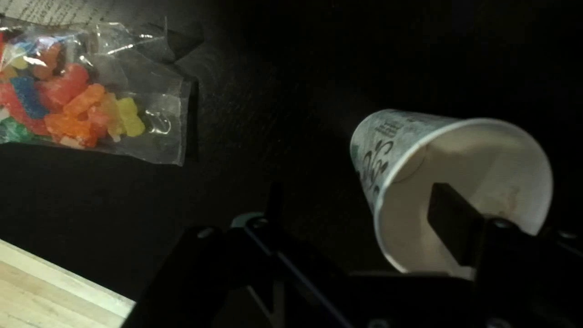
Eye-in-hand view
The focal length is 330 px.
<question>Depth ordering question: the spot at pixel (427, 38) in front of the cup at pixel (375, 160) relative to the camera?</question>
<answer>no</answer>
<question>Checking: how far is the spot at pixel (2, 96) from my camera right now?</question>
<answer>~21.7 centimeters</answer>
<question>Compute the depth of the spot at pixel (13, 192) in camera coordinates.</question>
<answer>~25.4 centimeters</answer>
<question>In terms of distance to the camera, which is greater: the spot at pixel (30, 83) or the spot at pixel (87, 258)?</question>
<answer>the spot at pixel (87, 258)</answer>
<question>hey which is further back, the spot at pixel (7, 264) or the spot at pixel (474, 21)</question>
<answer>the spot at pixel (7, 264)</answer>
